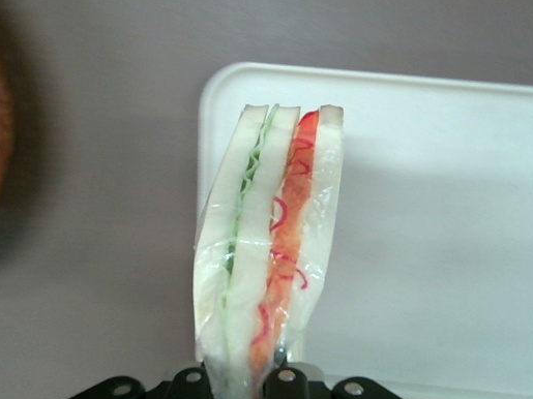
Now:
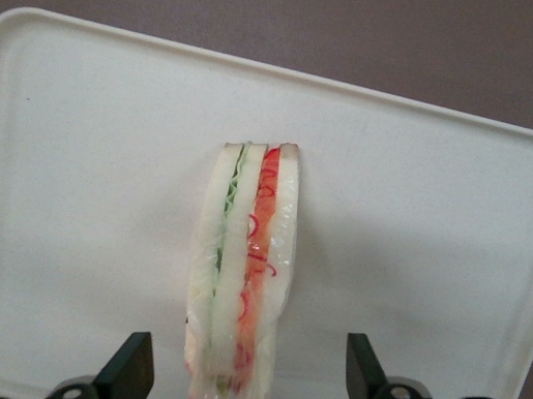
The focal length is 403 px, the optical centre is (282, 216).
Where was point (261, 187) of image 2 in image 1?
moved
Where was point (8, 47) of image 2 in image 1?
[223, 97]
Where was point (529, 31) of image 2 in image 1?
out of view
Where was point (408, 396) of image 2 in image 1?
on the gripper
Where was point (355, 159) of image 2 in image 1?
[531, 153]
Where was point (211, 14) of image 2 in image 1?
[397, 43]
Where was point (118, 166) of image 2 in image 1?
hidden
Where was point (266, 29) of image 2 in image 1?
[447, 49]
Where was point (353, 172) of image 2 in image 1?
[529, 164]
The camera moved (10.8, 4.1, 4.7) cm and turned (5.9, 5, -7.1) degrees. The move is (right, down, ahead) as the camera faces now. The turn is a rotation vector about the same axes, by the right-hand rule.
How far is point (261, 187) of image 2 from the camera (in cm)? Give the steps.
Same point in image 1: it moved, so can't triangulate
Depth by eye ≈ 22.2 cm
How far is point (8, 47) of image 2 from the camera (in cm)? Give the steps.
Same point in image 1: (223, 97)
Lens distortion: small
Without the rotation = (223, 97) rotated by (-5.9, -5, 7.1) degrees = (201, 131)
Parallax in x = 201 - 8 = 193 px
Pixels from centre = 201 - 282 = -81 px
Depth = (focal length · move right - pixels from centre · move ahead) / parallax = (403 · 10.8 - (-81) · 4.7) / 193 = (4352.4 - (-380.7)) / 193 = 4733.1 / 193 = 24.5 cm
